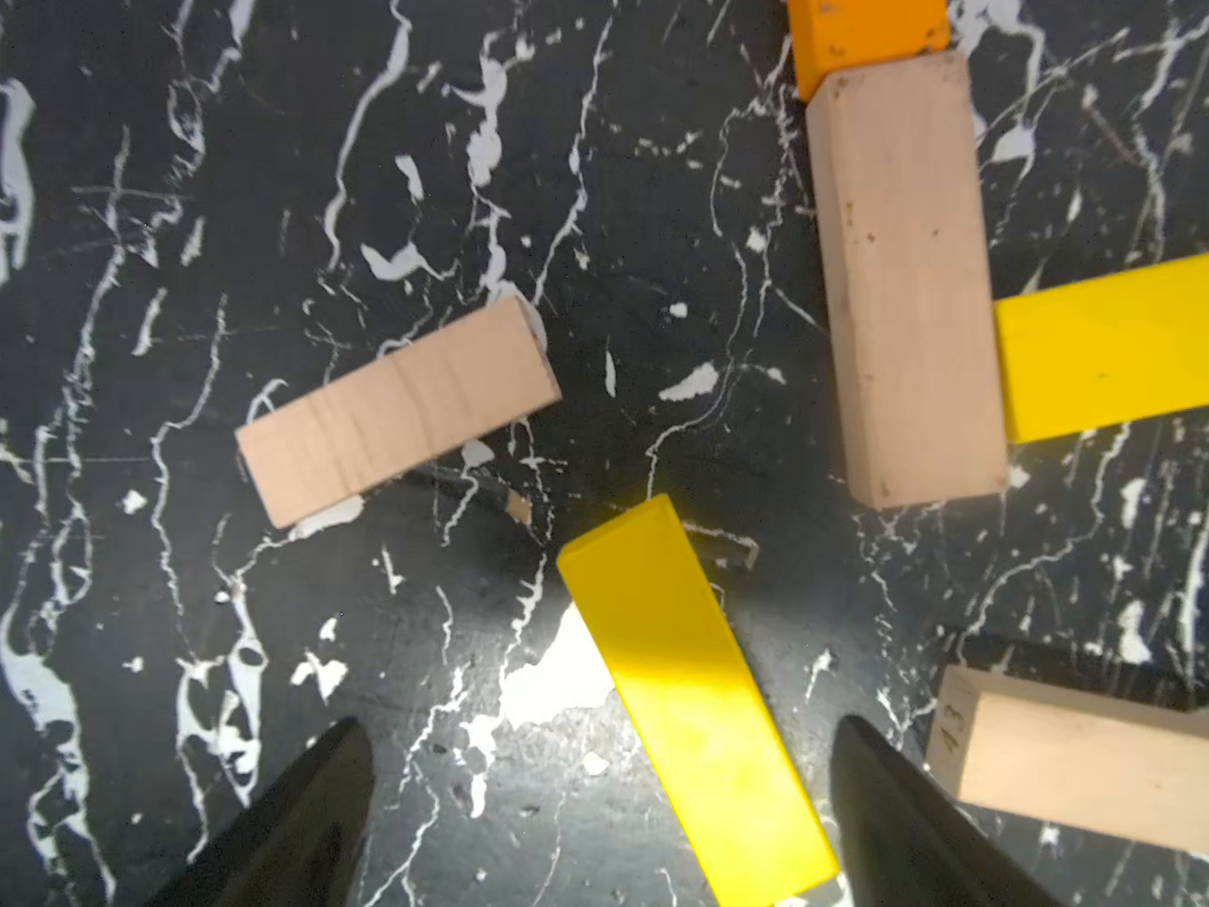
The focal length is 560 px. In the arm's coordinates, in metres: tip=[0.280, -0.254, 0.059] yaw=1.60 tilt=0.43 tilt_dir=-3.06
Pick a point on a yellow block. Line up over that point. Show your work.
Yellow block: at (631, 567)
Going straight down, the gripper lands at: (605, 669)
Offset right in the image ≈ 0.006 m
Offset up in the image ≈ 0.022 m
Image right, in the arm's axes = (cos(yaw), sin(yaw)) = (cos(1.60), sin(1.60)) = (-0.029, 1.000)
Image up, in the arm's axes = (-sin(yaw), cos(yaw)) = (-1.000, -0.029)
Move = offset right × image right + offset up × image up = 0.006 × (-0.029, 1.000) + 0.022 × (-1.000, -0.029) = (-0.022, 0.005) m
Target = tip + move = (0.280, -0.254) + (-0.022, 0.005) = (0.258, -0.249) m
Distance to move = √((-0.022)² + 0.005²) = 0.023 m
Lined up before moving (within 0.02 m)? 0.023 ≥ 0.02, so no
